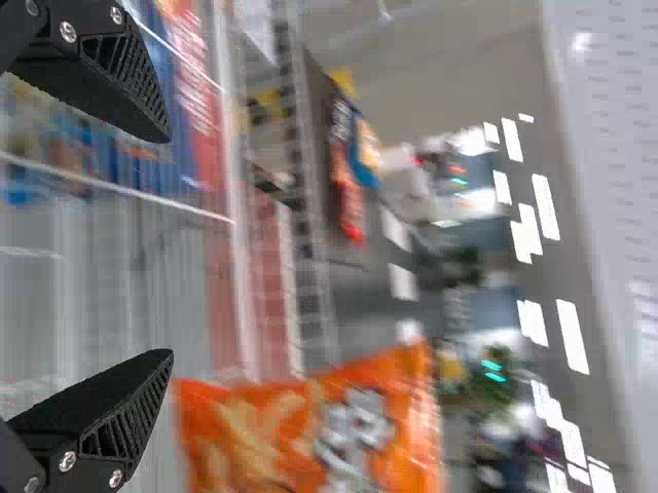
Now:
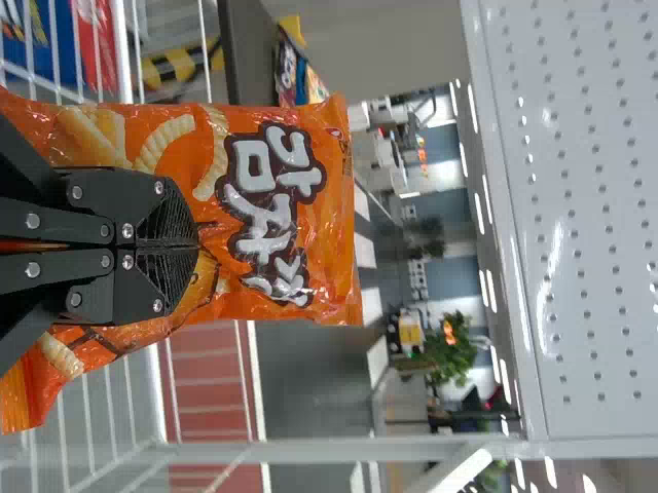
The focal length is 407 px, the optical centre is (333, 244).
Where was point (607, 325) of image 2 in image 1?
out of view
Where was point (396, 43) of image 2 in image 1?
[441, 89]
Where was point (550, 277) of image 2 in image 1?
out of view
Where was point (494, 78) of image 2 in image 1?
[601, 199]
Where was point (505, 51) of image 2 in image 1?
[612, 174]
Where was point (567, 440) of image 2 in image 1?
out of view
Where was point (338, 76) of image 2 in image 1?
[383, 120]
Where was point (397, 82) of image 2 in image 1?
[440, 124]
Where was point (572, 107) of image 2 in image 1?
out of view
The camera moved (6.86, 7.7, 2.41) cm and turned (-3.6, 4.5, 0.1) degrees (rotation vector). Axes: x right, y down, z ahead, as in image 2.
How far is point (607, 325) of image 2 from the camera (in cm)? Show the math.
In image 1: out of view, so can't triangulate
Depth by eye ≈ 30.7 cm
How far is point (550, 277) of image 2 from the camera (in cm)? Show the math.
In image 1: out of view, so can't triangulate
Depth by eye ≈ 31.5 cm
